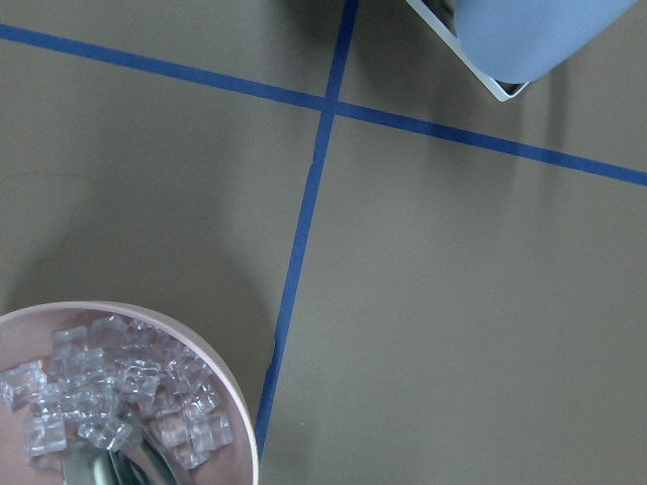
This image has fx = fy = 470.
The spot at (524, 284) is less than 200 millimeters from camera, true? Return a boolean. False
I want to know how far the spot at (562, 411) is from the camera. Tell me briefly. Somewhere near 382 millimeters.
Distance of the spot at (533, 383) from the lens? Tell me briefly. 378 millimeters from the camera.
How much distance separates the camera from the spot at (17, 334)? Answer in a sentence. It's about 289 millimeters away.
How long would a straight line from the spot at (132, 19) to the spot at (116, 380) be? Tell me briefly. Around 254 millimeters, point to point.
What is the depth separation between the spot at (132, 19) and the spot at (621, 408), the farther of the two? Tell me briefly. Roughly 52 millimeters farther from the camera.
More than 500 millimeters between the camera and the spot at (116, 380)? Return a boolean. False
